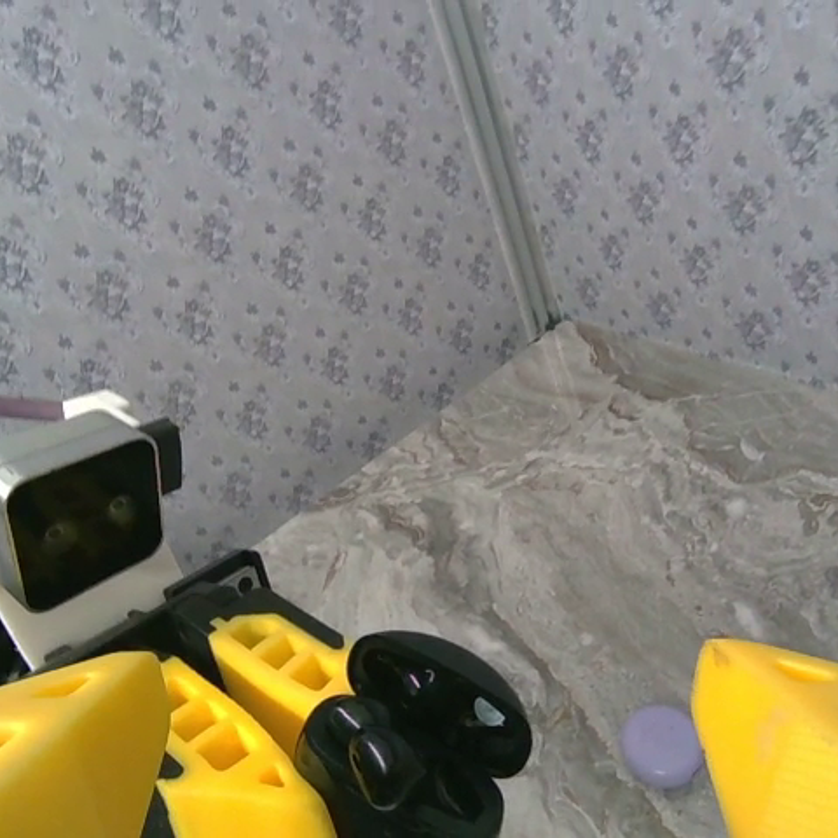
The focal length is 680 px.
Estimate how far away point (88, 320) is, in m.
0.641
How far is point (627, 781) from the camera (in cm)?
42.1
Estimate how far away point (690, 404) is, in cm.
68.0
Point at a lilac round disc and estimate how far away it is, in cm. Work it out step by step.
Position in the image: (660, 749)
Edges: (662, 706), (662, 788)
Size in pixels = 788 - 706 = 82 px
Physical size ≈ 4.7 cm
Depth = focal length * physical size / size in pixels = 680 * 4.7 / 82 = 39.0 cm
